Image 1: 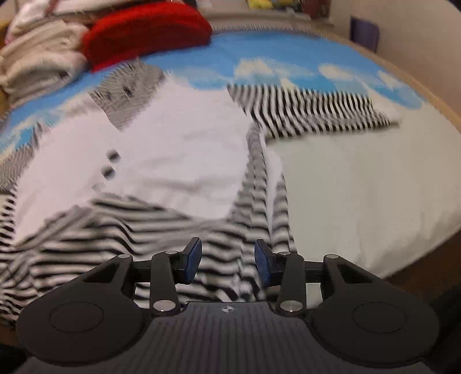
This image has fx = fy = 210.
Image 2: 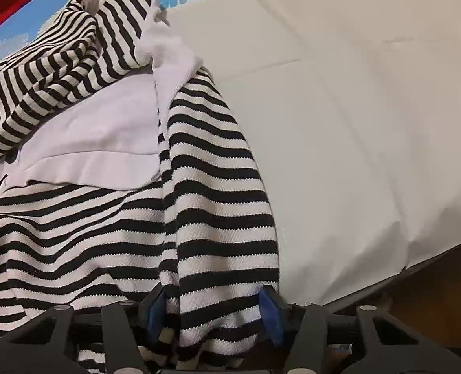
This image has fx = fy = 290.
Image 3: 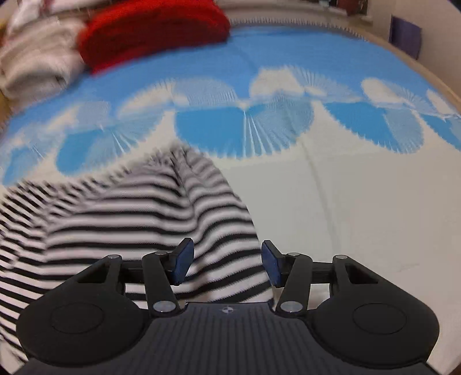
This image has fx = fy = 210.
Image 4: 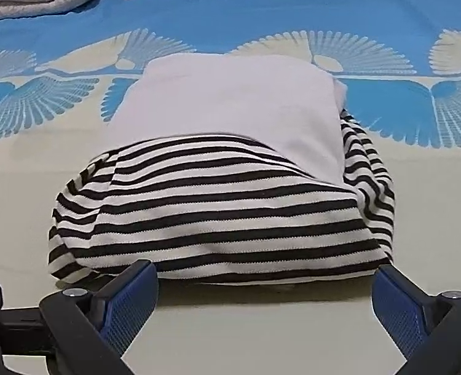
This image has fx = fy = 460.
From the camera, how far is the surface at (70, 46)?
75.8 centimetres.
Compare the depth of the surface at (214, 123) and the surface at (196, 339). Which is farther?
The surface at (214, 123).
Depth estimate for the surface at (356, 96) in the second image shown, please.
21.0 centimetres.
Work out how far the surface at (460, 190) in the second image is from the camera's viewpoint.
16.3 centimetres.
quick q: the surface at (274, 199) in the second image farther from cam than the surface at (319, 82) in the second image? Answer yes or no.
No.
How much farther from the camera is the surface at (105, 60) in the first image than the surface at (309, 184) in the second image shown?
52.1 centimetres.
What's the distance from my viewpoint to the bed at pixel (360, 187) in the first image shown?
27.3 centimetres.
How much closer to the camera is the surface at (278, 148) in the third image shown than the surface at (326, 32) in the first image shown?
74.3 centimetres.
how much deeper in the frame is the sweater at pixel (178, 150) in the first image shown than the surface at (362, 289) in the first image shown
27.0 centimetres.
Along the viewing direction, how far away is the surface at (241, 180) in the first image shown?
28.0 centimetres.
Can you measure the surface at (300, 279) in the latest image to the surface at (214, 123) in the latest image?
15.2 centimetres.
